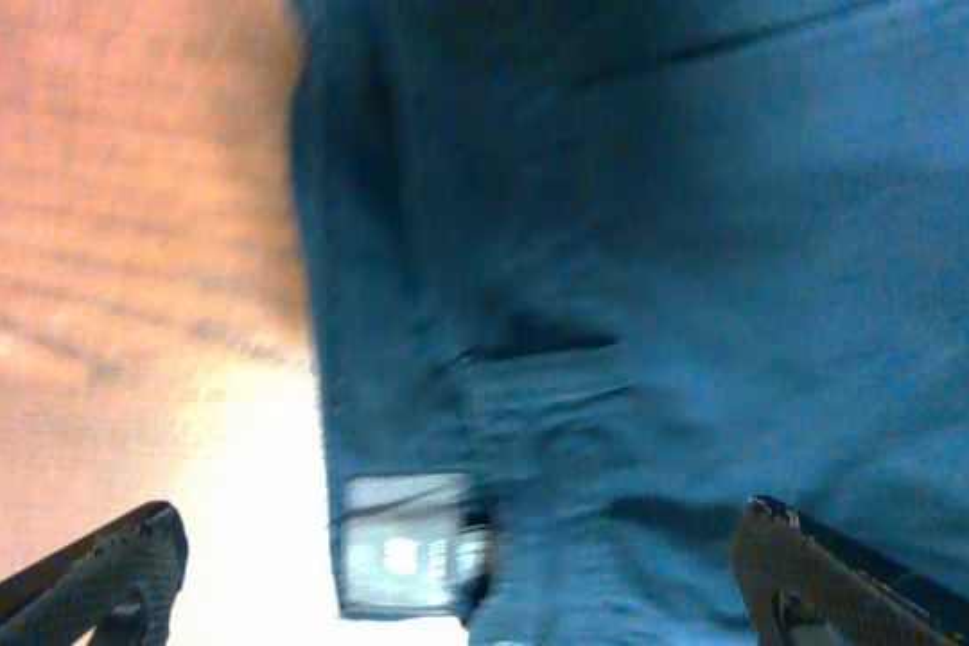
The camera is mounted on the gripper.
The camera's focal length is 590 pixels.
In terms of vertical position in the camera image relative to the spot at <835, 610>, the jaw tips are further up.
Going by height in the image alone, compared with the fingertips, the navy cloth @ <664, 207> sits higher.
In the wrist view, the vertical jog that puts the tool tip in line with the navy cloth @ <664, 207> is 1.0 in up.
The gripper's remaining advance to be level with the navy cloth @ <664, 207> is 4.2 in.
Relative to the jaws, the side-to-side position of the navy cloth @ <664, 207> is 2.5 in right.
